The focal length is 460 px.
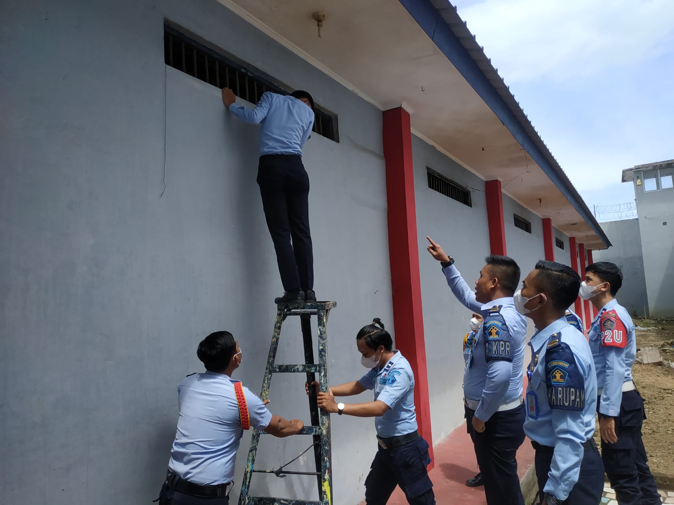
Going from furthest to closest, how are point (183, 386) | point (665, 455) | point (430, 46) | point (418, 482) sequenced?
point (665, 455) → point (430, 46) → point (418, 482) → point (183, 386)

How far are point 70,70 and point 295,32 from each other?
190 centimetres

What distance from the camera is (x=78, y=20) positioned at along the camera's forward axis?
7.54 ft

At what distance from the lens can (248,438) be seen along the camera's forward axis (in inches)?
113

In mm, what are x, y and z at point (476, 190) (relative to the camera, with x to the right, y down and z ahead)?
(2355, -1058, 7770)

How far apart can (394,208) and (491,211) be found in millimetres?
3941

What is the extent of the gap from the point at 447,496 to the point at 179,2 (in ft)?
13.8

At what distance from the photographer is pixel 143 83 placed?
256 cm

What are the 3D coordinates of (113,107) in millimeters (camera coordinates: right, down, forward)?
(-1162, -751, 2385)

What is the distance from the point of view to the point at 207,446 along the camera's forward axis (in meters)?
2.12

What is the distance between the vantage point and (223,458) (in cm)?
216

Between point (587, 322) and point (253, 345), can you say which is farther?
point (587, 322)

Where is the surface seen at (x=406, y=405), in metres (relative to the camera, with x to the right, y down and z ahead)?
(0.43, 0.94, 2.82)

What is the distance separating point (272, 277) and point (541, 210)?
32.7 ft

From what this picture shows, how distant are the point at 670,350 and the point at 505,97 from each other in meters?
11.7

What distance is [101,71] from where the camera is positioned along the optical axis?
2.37 meters

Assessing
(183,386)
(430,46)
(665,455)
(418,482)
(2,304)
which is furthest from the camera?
(665,455)

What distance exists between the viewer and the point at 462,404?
6.18m

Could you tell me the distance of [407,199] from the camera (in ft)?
15.8

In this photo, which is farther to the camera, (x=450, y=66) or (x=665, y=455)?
(x=665, y=455)

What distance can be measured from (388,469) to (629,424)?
1768 millimetres

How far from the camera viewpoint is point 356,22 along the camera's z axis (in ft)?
11.6

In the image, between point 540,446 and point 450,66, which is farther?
point 450,66
